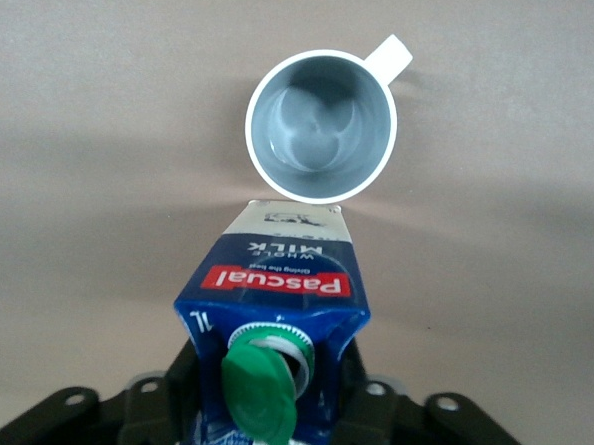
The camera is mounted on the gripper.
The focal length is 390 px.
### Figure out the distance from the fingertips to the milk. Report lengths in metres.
0.041 m

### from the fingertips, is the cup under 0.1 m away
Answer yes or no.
No

